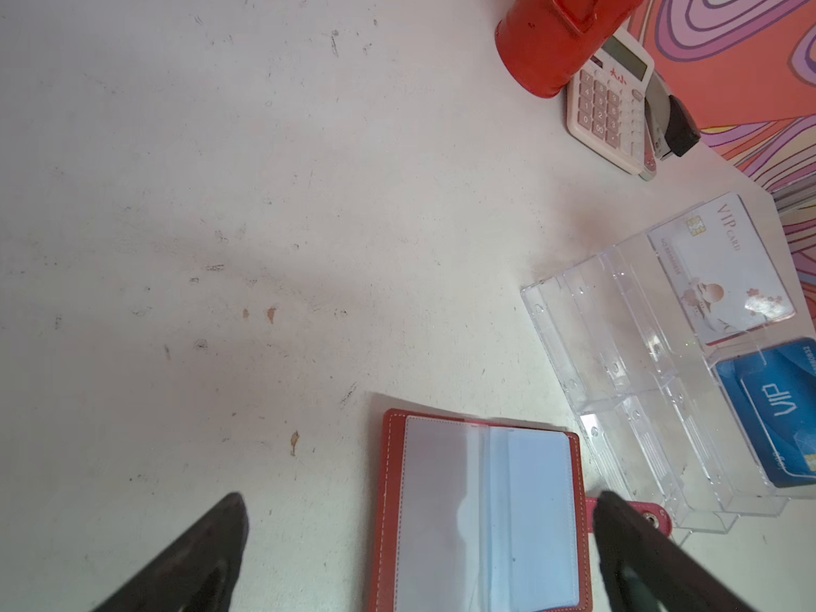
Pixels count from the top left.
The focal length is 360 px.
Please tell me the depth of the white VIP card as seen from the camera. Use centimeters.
25.4

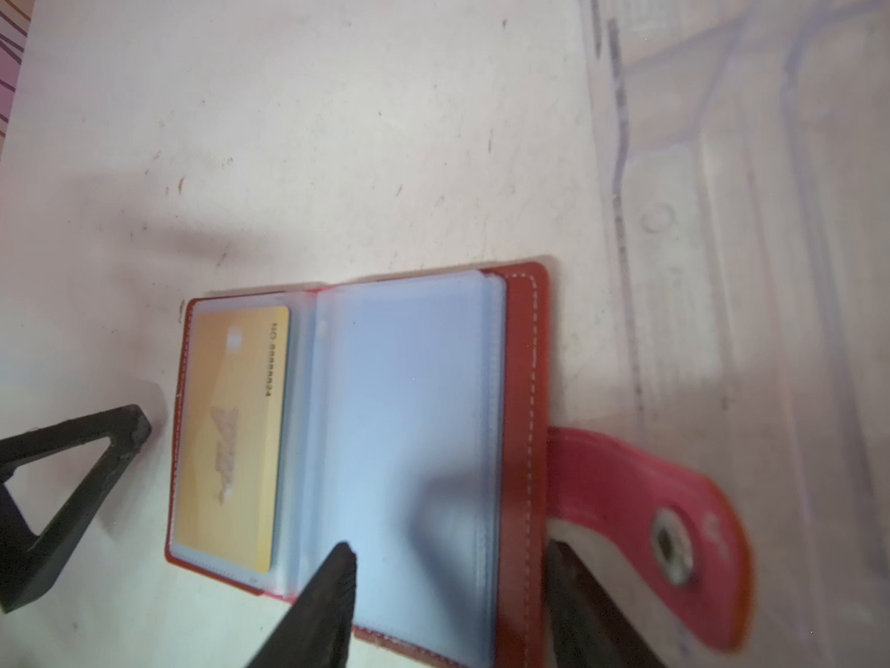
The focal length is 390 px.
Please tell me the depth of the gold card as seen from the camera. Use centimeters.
14.8

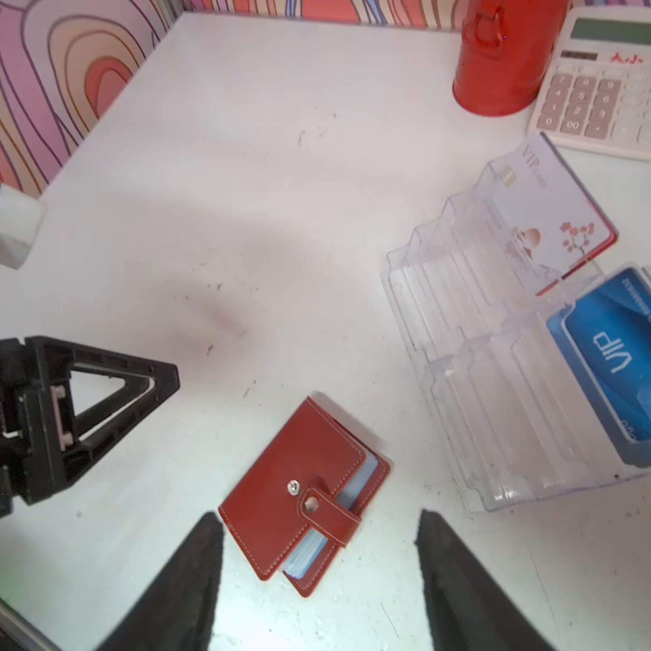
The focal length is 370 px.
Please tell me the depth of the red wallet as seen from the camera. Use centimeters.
26.8

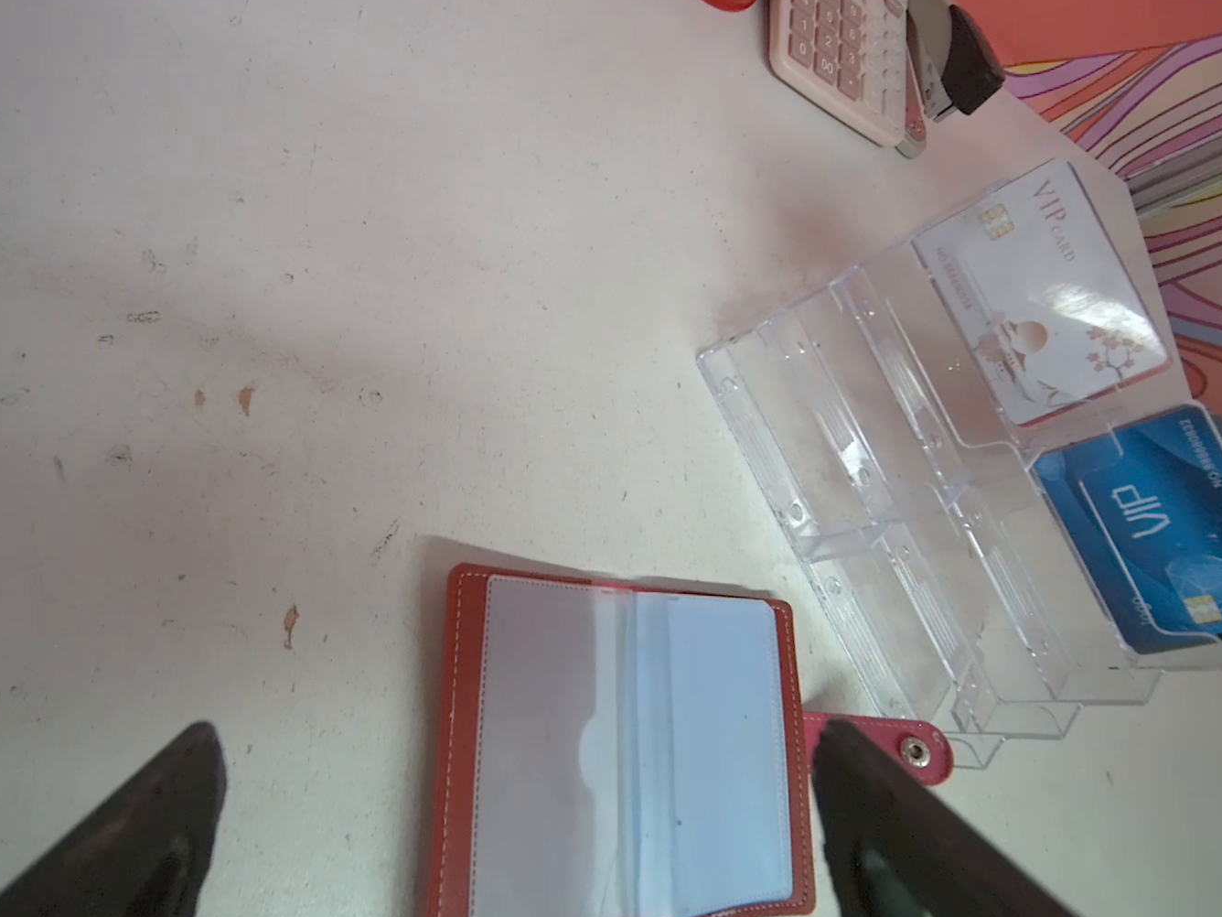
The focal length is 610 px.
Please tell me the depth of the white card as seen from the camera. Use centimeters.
24.8

